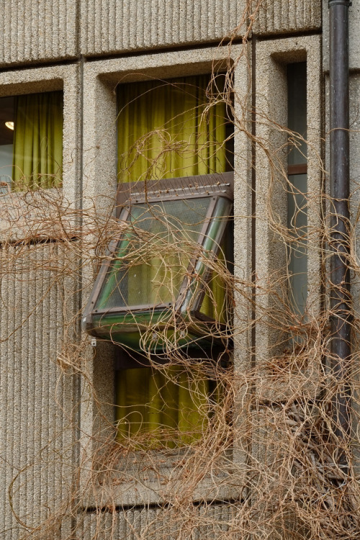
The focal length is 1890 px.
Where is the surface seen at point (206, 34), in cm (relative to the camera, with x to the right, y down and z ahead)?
(17, -151, 1211)

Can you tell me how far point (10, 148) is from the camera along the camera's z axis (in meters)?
13.3

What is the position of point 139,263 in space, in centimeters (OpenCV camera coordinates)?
(-25, -4, 1149)

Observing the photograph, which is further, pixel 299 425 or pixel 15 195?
pixel 15 195

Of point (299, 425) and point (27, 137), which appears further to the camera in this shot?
point (27, 137)

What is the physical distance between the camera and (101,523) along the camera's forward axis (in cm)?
1153

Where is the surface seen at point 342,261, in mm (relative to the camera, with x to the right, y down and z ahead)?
(940, -48, 10934)

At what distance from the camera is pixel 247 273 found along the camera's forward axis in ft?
38.0

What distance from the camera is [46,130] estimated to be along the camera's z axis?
43.1 ft

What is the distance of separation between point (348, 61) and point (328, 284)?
4.50 feet

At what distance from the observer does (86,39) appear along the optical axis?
497 inches

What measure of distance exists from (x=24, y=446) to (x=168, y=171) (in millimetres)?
2027

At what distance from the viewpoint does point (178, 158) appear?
1247 cm

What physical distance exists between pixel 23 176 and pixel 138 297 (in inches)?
61.3

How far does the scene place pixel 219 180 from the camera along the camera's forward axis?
39.7 feet

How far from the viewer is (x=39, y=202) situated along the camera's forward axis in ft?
40.3

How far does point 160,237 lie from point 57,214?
873mm

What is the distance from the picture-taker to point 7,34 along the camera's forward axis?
12961 millimetres

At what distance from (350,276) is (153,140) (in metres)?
2.08

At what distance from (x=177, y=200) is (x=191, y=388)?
1.20 m
